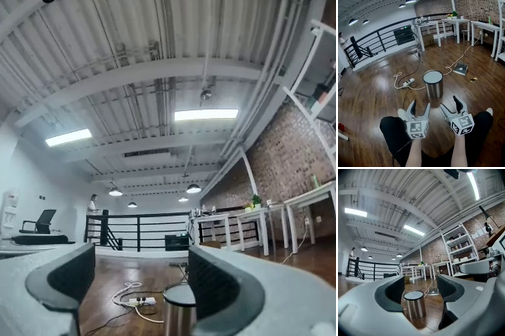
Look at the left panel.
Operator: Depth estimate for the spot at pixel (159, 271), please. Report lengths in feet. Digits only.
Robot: 4.7
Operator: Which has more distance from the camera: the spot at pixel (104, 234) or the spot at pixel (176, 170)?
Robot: spot at pixel (176, 170)
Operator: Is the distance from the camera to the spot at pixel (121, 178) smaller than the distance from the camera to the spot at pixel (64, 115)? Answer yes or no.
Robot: no
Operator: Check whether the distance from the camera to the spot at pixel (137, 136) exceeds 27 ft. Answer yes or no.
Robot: no
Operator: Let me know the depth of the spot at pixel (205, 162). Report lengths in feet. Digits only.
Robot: 16.4
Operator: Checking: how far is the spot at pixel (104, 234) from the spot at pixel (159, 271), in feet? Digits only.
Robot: 8.7
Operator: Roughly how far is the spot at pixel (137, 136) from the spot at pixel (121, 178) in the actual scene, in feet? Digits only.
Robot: 7.4
